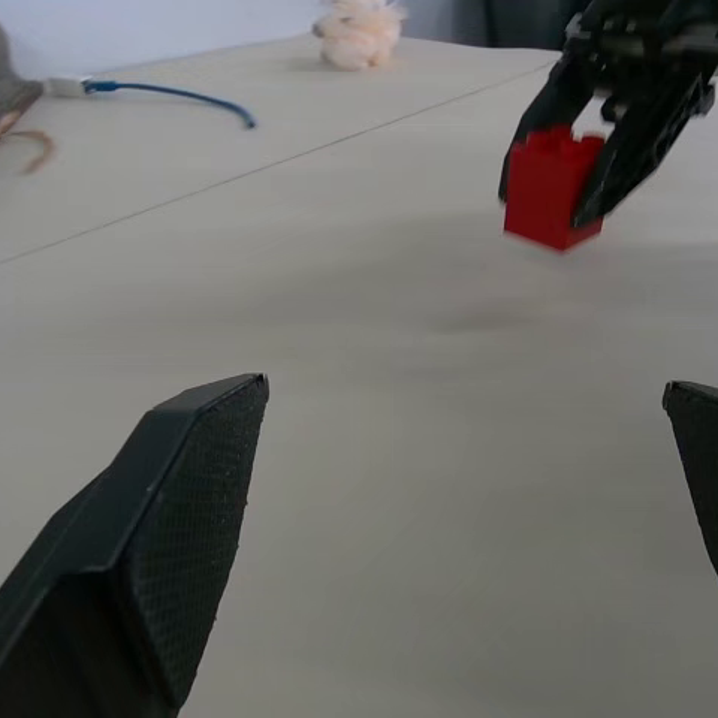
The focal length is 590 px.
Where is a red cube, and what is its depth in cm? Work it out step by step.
Location: (551, 165)
Edges: (553, 248), (555, 127)
Size in pixels = sqrt((555 - 553)^2 + (248 - 127)^2) = 121 px
Actual size: about 5.2 cm
Depth = focal length * actual size / size in pixels = 590 * 5.2 / 121 = 25.4 cm
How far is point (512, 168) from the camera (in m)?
0.256
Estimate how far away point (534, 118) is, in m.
0.269
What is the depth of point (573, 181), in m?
0.241
